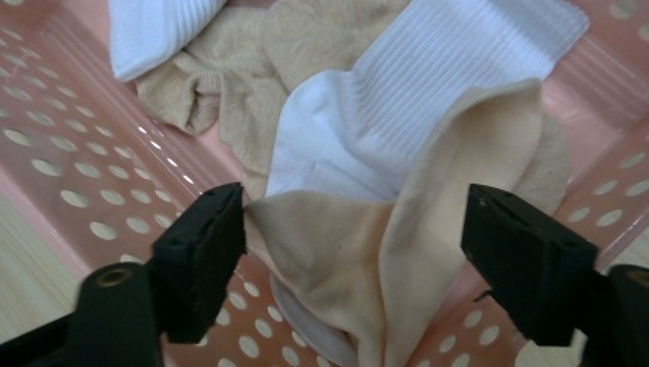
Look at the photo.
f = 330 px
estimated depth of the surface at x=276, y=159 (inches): 5.8
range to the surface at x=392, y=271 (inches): 4.6
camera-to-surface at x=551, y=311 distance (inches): 2.7
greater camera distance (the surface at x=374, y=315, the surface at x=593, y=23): surface at x=593, y=23
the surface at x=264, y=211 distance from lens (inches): 3.3
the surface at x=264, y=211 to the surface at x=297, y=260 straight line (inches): 0.9
